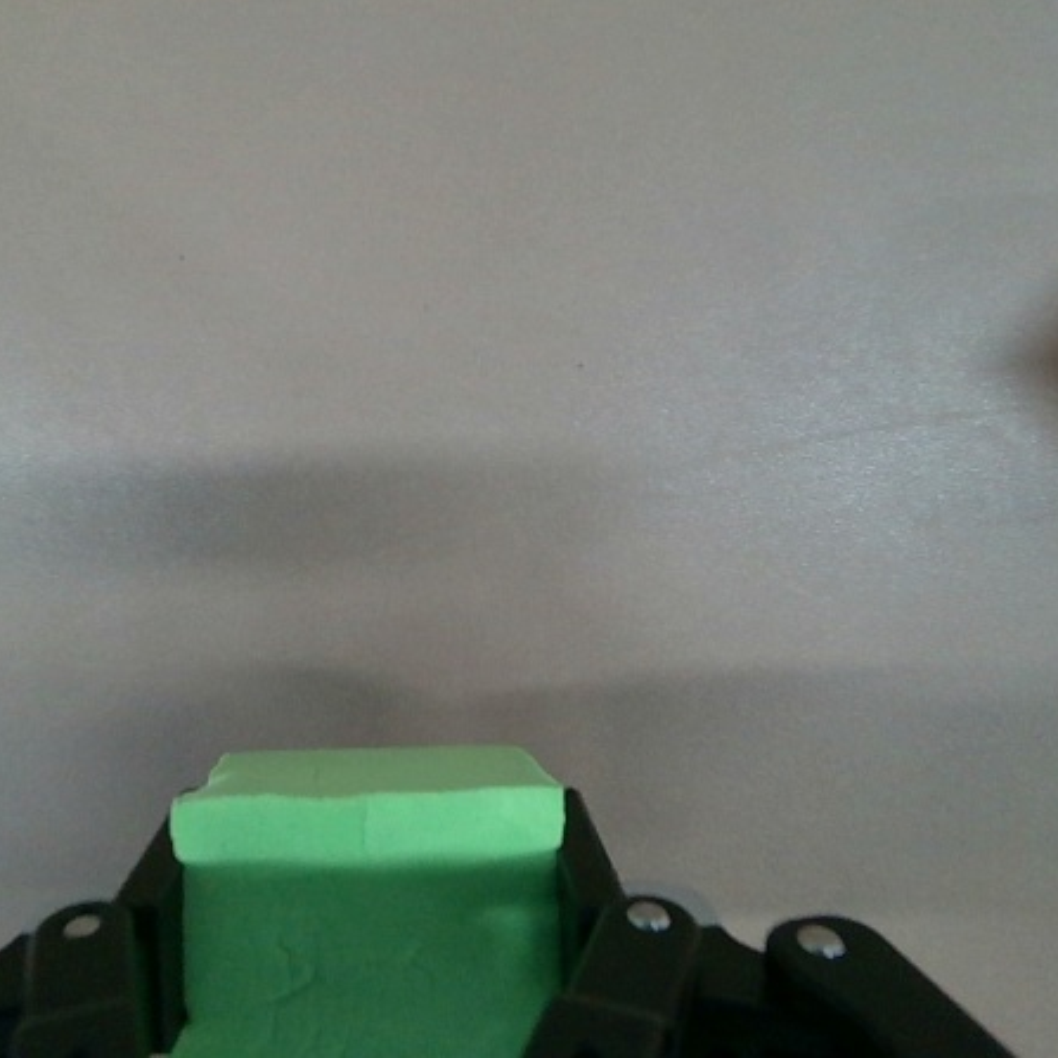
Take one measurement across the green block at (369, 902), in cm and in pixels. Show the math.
True size ~ 5.2 cm
Edge pixels: (185, 902), (555, 902)
Size in pixels = 555 - 185 = 370 px
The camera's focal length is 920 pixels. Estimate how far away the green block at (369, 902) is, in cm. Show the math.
Distance from the camera = focal length * true size / size in pixels = 920 * 5.2 / 370 = 12.9 cm
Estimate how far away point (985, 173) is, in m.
0.237
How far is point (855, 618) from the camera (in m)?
0.244
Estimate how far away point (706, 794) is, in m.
0.250
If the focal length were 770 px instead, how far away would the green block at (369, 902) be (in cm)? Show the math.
Distance from the camera = focal length * true size / size in pixels = 770 * 5.2 / 370 = 10.8 cm
